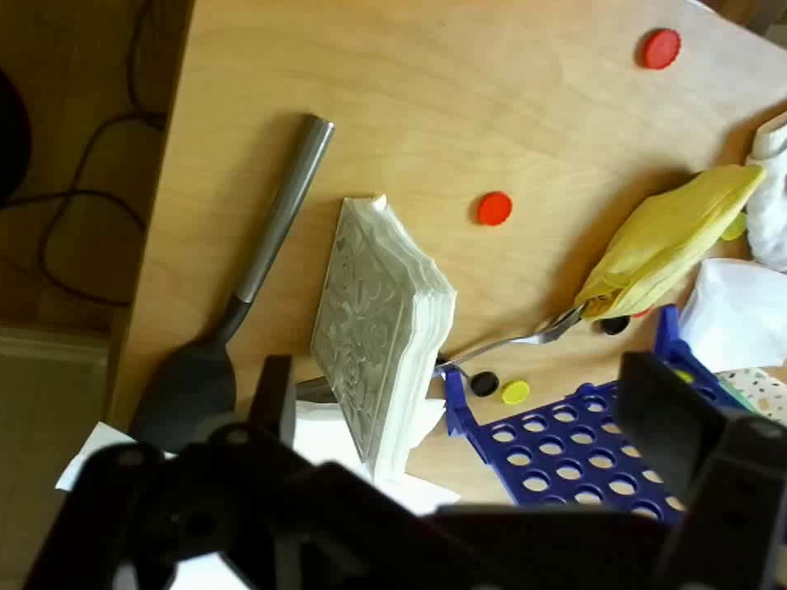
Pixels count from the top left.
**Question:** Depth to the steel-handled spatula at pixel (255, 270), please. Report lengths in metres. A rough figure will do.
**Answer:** Looks like 0.50m.

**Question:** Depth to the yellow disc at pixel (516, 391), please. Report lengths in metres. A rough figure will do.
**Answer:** Looks like 0.68m.

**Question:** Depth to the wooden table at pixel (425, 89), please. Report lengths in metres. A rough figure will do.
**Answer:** Looks like 0.47m.

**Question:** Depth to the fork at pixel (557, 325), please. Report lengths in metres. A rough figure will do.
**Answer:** Looks like 0.63m.

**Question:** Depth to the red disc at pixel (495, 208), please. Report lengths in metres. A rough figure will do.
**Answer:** Looks like 0.54m.

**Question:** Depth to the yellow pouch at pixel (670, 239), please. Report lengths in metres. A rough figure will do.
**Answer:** Looks like 0.57m.

